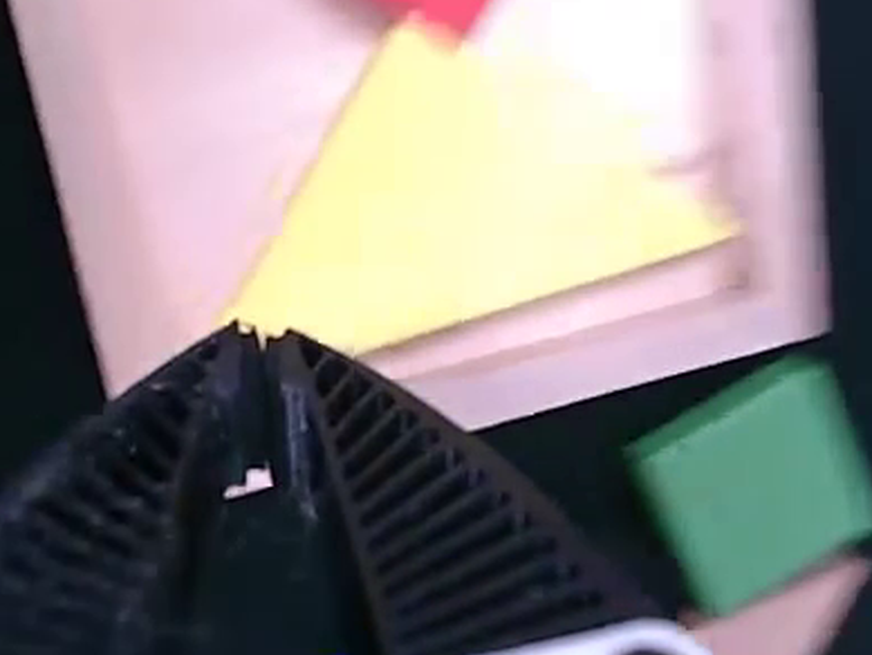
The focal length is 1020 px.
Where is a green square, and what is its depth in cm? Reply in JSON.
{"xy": [758, 485], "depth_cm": 18.4}
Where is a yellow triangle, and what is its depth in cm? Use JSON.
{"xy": [478, 214], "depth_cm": 17.8}
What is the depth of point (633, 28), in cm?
17.7
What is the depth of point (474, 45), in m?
0.17
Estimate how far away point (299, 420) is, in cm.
11.8
